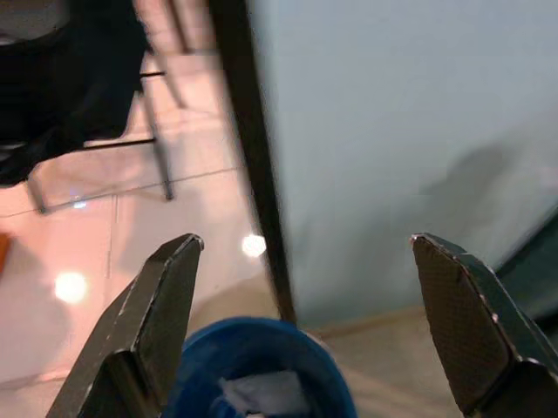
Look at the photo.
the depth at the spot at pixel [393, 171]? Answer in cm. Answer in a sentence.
The estimated depth of the spot at pixel [393, 171] from the camera is 36.3 centimeters.
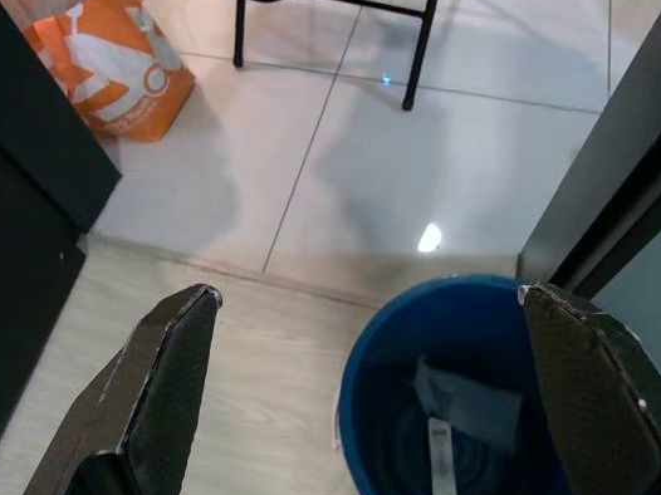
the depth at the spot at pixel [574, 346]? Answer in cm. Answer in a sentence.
The estimated depth of the spot at pixel [574, 346] from the camera is 8.6 centimeters.
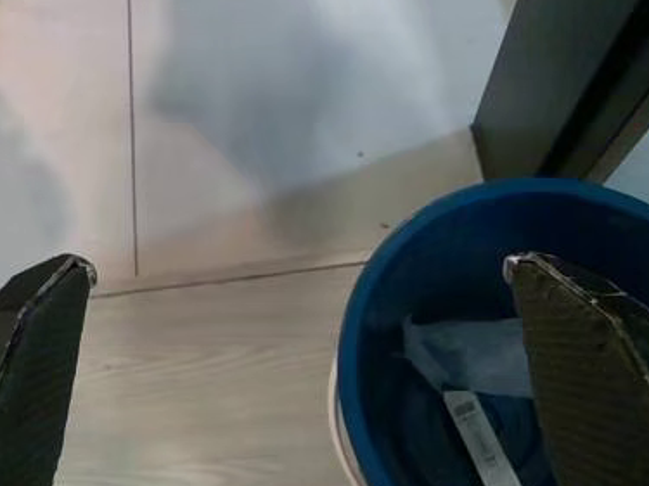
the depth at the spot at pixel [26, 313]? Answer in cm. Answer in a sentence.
The estimated depth of the spot at pixel [26, 313] from the camera is 8.1 centimeters.
